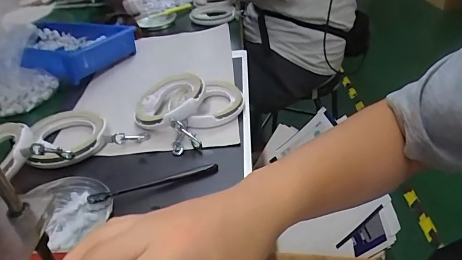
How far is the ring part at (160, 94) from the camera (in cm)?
61.7
